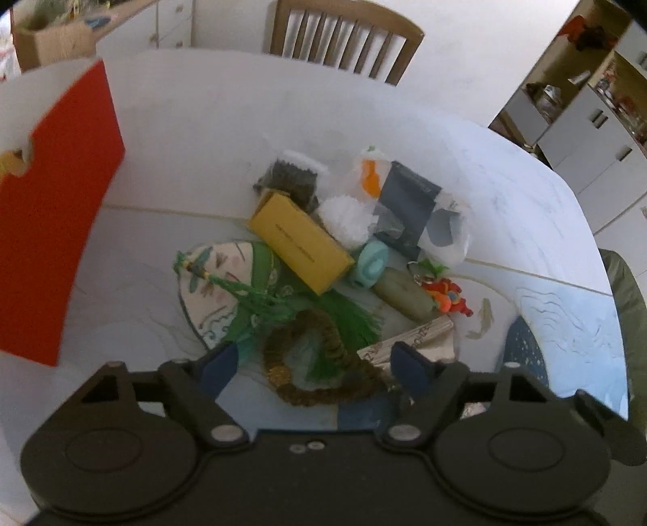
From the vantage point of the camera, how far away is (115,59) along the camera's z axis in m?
0.29

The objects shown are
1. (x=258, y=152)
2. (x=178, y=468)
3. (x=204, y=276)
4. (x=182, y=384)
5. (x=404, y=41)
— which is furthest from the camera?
(x=404, y=41)

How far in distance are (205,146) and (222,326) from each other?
181 millimetres

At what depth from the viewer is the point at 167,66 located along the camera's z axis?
0.30 m

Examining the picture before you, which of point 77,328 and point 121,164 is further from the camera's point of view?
point 121,164

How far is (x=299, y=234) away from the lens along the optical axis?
0.624ft

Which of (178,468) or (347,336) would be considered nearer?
(178,468)

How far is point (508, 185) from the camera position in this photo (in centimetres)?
34.9

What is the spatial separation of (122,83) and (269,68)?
0.20 meters

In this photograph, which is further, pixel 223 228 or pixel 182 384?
pixel 223 228

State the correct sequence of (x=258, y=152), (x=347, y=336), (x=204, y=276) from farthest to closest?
(x=258, y=152) → (x=347, y=336) → (x=204, y=276)

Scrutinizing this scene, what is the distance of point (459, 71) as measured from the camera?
2.780 ft

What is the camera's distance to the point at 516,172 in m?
0.38

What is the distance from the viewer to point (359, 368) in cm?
17.5

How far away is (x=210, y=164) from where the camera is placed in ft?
0.79

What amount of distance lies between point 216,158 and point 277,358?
0.18m

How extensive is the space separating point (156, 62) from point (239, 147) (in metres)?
0.24

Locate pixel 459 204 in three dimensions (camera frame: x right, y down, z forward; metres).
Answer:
(0.105, -0.053, 0.201)

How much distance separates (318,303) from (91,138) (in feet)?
0.69

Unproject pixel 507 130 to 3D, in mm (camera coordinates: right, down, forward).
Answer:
(1722, -1324, 2103)

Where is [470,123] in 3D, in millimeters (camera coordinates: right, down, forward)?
(246, -246, 396)

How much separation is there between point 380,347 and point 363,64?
1.00 m

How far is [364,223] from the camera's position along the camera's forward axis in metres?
0.22
